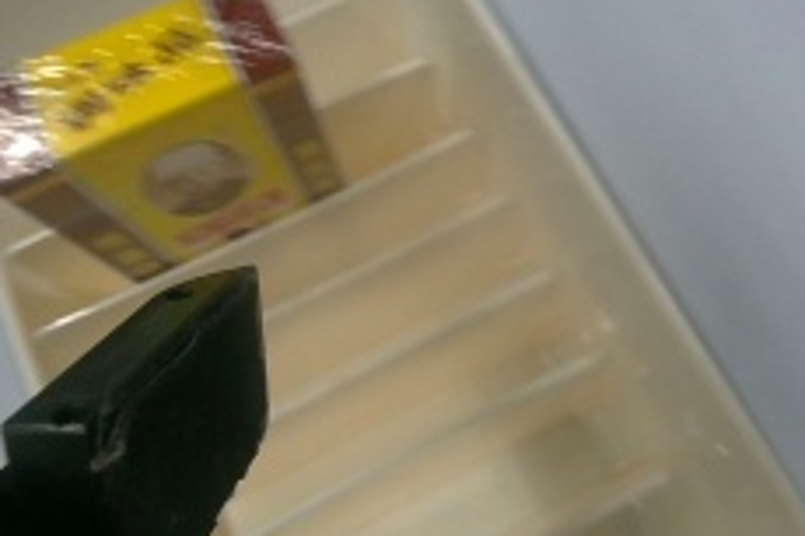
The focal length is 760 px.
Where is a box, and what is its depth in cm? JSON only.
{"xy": [152, 120], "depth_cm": 14.0}
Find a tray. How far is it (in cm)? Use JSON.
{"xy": [446, 436], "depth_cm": 22.4}
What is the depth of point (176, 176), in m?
0.159
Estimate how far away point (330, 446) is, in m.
0.220
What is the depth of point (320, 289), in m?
0.199
